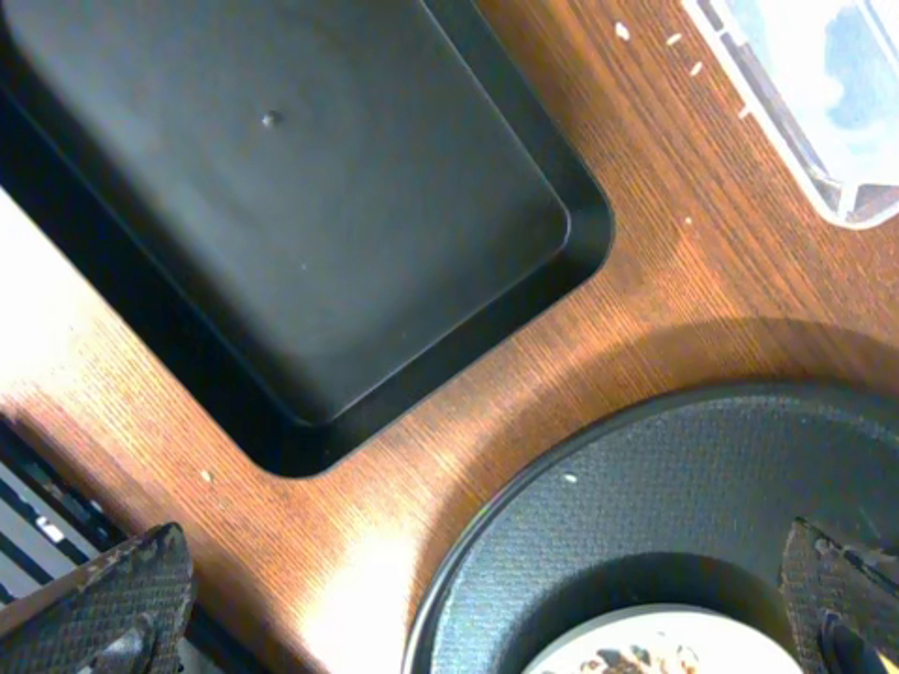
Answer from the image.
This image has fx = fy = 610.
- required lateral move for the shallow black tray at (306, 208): left
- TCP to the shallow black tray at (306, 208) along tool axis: 0.21 m
